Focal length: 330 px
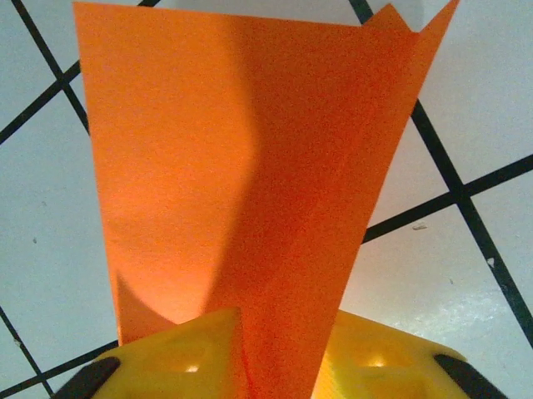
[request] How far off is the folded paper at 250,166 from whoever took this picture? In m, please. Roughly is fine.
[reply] 0.10 metres
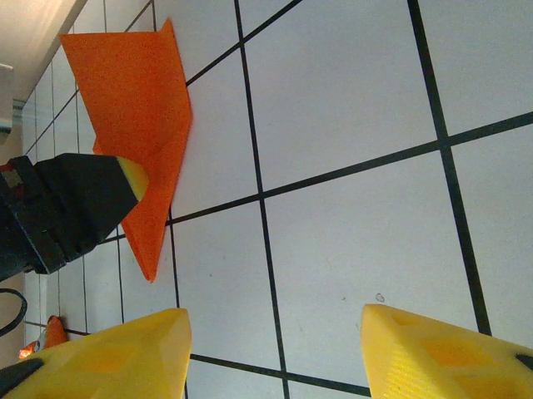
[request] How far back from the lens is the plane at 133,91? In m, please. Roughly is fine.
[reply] 0.26 metres
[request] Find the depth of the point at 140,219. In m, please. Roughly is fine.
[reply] 0.27 metres
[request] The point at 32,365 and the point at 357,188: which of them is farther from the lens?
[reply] The point at 357,188
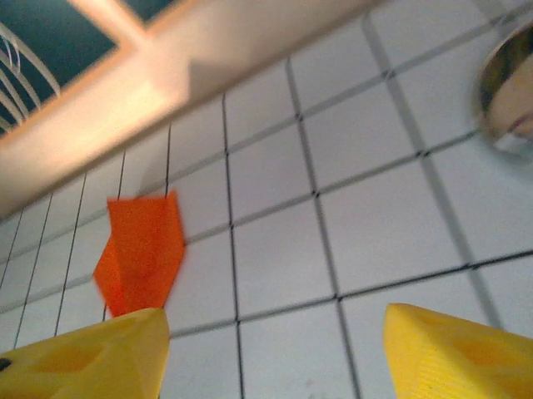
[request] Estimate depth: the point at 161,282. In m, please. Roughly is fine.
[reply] 0.37 metres
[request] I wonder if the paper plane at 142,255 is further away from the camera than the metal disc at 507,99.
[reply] Yep
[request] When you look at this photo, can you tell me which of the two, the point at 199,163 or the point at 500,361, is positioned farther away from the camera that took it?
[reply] The point at 199,163
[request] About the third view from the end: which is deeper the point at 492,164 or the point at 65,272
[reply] The point at 65,272
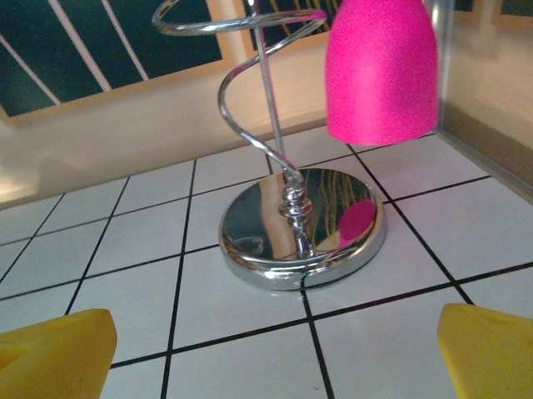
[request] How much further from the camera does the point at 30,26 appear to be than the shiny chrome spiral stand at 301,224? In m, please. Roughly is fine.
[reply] 0.12 metres
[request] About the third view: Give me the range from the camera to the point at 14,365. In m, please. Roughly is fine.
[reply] 0.06 metres
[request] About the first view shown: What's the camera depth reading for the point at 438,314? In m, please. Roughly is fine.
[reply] 0.10 metres
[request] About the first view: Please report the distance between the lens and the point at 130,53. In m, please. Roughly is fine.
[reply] 0.10 metres
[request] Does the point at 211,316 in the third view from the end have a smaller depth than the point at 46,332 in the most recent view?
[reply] Nope
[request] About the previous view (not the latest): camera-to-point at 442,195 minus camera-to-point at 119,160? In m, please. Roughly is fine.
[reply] -0.27 metres
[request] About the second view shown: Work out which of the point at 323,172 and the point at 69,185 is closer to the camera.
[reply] The point at 323,172
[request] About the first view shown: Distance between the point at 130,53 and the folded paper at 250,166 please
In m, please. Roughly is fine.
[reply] 0.05 metres
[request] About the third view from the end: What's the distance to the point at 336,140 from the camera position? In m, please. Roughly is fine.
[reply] 0.16 metres
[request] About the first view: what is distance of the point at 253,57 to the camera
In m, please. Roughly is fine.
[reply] 0.10 metres
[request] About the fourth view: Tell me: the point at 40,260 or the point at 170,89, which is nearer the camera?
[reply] The point at 40,260
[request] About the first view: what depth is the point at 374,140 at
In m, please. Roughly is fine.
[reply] 0.09 metres
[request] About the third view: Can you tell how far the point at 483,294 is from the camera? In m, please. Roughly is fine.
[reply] 0.22 metres
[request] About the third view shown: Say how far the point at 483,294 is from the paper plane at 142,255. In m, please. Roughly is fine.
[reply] 0.33 metres
